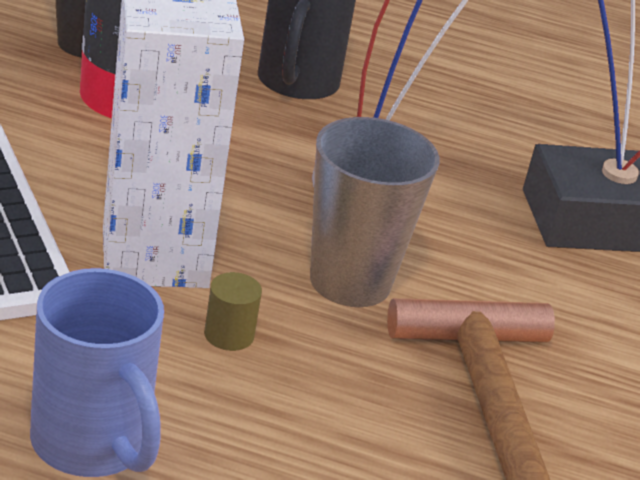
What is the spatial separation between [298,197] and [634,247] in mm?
258

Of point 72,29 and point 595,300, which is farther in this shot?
point 72,29

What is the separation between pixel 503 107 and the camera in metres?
1.250

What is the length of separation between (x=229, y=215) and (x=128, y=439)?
0.901 feet

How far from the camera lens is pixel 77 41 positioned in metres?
1.196

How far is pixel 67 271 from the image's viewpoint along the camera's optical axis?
3.107 feet

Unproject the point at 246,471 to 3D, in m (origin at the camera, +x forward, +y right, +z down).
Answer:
(0.842, -0.043, 0.136)

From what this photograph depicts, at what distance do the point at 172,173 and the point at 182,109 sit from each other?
0.157 ft

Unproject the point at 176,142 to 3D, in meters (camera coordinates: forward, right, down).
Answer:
(0.904, -0.090, -0.061)

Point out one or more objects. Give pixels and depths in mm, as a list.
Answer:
- mug [305, 46]: 1178 mm
- box [170, 138]: 902 mm

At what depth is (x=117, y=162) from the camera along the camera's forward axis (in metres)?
0.907

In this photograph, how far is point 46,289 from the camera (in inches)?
31.35

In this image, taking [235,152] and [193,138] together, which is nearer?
[193,138]

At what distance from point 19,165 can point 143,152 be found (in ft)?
0.565

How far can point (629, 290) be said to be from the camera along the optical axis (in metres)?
1.054

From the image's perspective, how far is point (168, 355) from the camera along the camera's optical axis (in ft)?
3.003

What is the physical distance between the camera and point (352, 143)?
98.3cm

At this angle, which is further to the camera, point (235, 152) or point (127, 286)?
point (235, 152)
